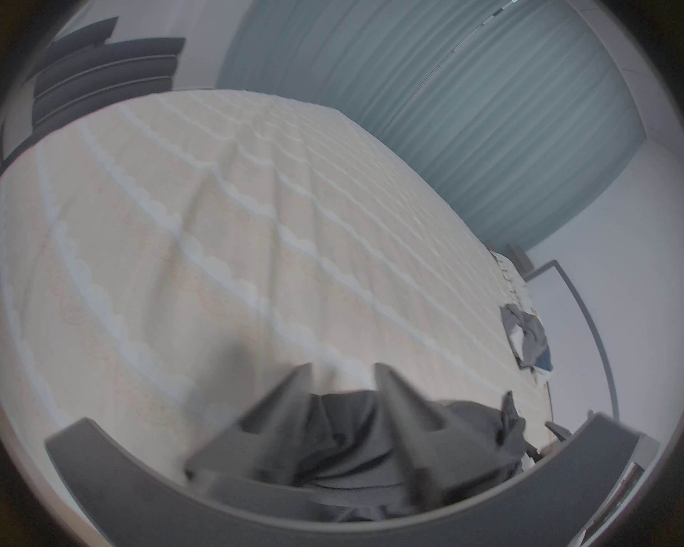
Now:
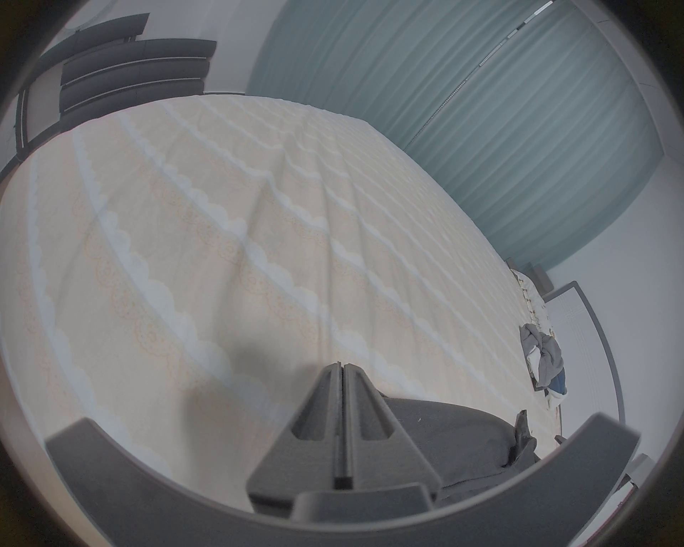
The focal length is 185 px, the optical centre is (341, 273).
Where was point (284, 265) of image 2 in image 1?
[222, 257]
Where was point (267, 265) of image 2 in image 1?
[203, 259]
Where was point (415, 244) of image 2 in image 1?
[381, 228]
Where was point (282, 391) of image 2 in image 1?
[217, 392]
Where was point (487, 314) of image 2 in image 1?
[465, 298]
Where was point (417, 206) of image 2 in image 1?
[386, 190]
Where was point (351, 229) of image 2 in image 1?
[304, 215]
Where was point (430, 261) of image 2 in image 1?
[398, 245]
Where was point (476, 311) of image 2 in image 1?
[452, 295]
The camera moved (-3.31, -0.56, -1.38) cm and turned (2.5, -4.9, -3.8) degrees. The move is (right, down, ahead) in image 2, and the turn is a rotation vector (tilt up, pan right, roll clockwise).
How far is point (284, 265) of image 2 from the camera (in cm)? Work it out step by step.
Match in image 1: (222, 257)
Lens distortion: too large to triangulate
Depth ≈ 15.0 cm
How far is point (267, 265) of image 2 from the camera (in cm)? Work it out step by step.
Match in image 1: (203, 259)
Lens distortion: too large to triangulate
Depth ≈ 14.2 cm
